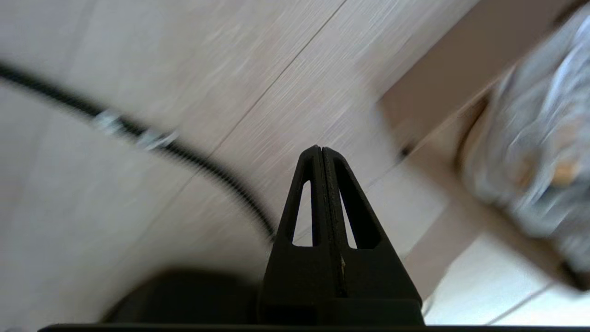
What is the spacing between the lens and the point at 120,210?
1.689 feet

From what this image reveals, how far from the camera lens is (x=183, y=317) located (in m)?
0.489

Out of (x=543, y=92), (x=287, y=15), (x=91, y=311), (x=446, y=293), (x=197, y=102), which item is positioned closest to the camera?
(x=543, y=92)

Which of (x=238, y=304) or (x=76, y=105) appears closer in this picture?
(x=76, y=105)

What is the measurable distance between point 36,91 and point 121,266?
0.378 meters

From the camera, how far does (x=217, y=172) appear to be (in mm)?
449

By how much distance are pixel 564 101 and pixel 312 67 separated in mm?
243

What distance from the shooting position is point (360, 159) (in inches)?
16.51

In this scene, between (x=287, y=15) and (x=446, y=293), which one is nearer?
(x=287, y=15)

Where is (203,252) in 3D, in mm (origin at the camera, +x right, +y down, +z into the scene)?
(-169, 159, 561)

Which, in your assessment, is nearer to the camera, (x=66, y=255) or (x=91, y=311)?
(x=66, y=255)

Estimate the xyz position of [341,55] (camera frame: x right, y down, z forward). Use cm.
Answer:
(5.6, -13.0, 34.2)

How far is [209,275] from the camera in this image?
0.583 m

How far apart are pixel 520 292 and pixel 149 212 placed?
0.645 m

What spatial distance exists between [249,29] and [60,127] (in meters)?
0.317

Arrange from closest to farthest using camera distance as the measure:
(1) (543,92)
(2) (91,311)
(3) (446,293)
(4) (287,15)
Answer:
(1) (543,92) → (4) (287,15) → (3) (446,293) → (2) (91,311)

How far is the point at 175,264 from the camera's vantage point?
23.22 inches

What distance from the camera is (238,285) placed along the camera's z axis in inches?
22.96

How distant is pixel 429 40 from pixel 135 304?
2.018 feet

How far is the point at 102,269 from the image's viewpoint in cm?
62.3

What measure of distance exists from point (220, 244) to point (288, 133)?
265mm

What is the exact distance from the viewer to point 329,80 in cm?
36.0

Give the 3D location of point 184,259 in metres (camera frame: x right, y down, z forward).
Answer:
(-0.211, 0.178, 0.578)
